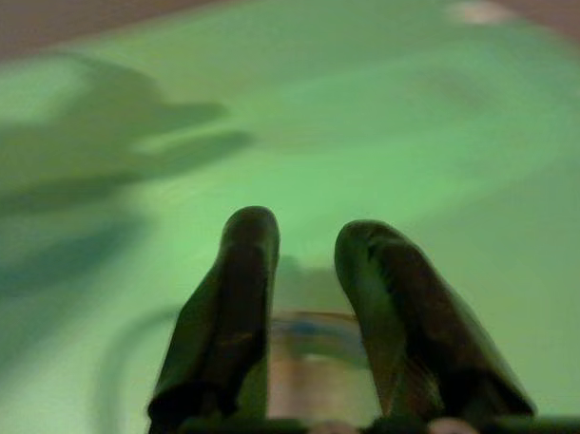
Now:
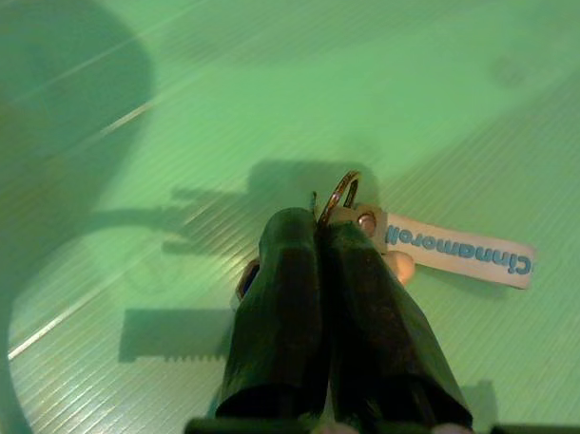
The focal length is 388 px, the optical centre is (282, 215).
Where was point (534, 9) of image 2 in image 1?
[529, 97]
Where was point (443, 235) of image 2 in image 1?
moved
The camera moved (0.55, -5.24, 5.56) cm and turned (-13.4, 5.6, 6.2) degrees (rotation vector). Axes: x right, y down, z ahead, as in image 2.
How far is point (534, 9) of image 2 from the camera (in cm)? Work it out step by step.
In image 1: (529, 97)
Lens distortion: small
Corrected for the turn = (529, 97) rotated by (13.4, -5.6, -6.2) degrees = (483, -28)
Disparity in x = 483 − 534 = -51 px
Pixels from centre = 483 − 282 = 201 px
Depth = (focal length × move right − pixels from centre × move ahead) / disparity = (388 × 0.55 − 201 × 5.56) / (-51) = (213.4 − 1117.56) / (-51) = -904.16 / (-51) = 17.7 cm
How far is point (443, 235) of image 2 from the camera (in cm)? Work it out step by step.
In image 1: it moved, so can't triangulate
Depth ≈ 12.3 cm
